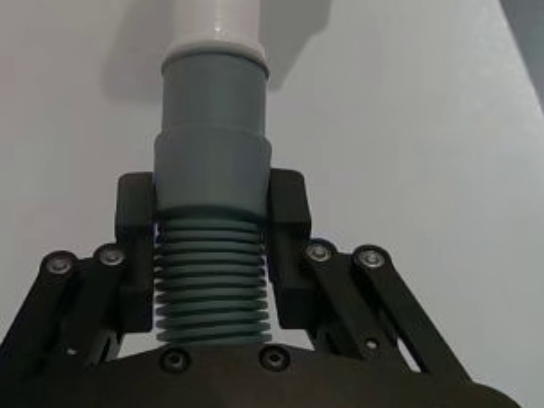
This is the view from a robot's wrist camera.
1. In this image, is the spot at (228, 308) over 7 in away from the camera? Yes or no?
No.
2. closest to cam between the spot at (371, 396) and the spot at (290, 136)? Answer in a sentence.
It's the spot at (371, 396).
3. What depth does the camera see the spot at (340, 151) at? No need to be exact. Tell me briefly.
Roughly 11 in.
